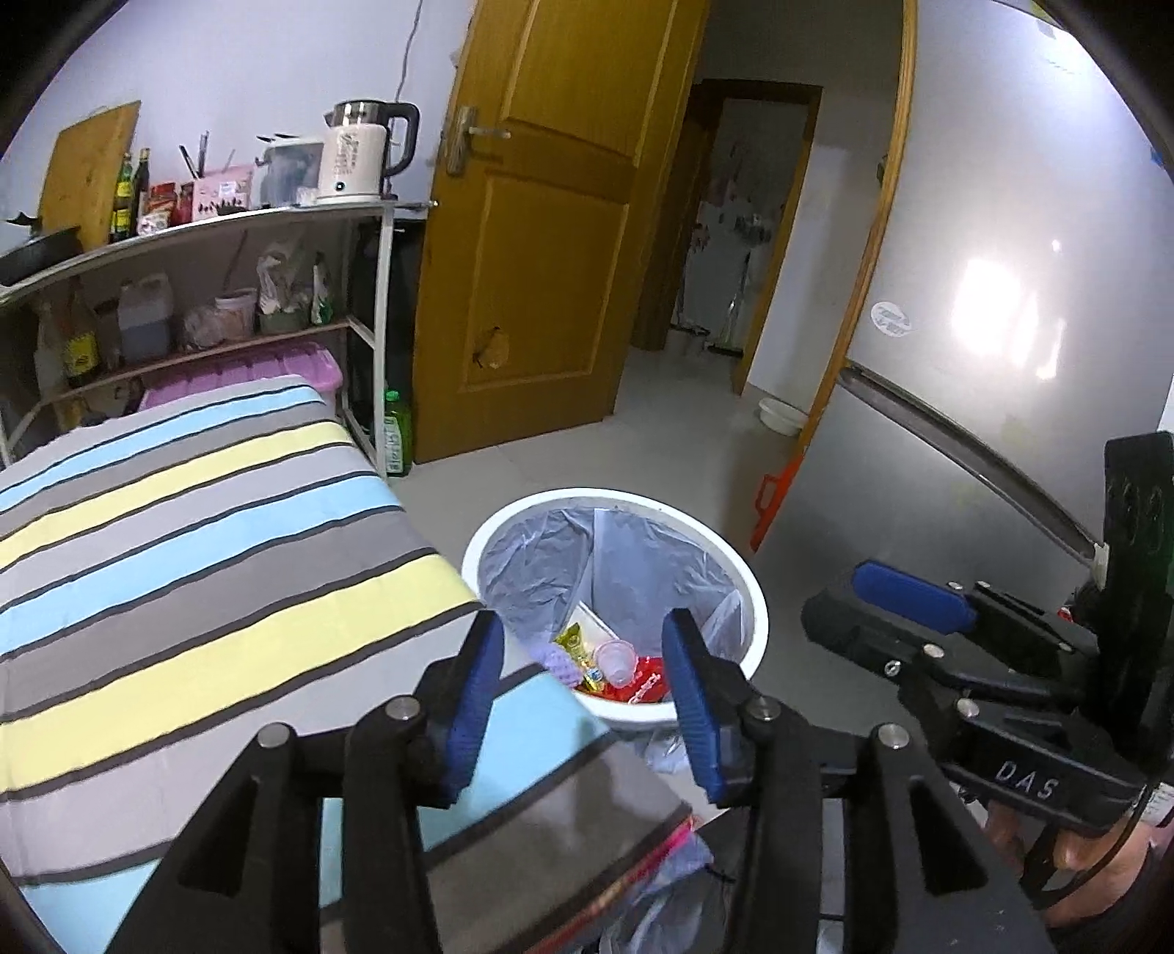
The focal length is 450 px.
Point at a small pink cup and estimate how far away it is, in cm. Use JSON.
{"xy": [615, 657], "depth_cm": 44.0}
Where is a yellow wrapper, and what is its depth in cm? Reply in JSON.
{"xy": [577, 646], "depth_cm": 43.0}
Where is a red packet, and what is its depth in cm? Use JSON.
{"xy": [646, 679], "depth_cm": 41.6}
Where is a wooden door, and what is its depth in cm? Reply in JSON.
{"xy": [544, 243], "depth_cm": 109.6}
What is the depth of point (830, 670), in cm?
65.7
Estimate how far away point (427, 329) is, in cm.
103.0
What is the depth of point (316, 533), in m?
0.26
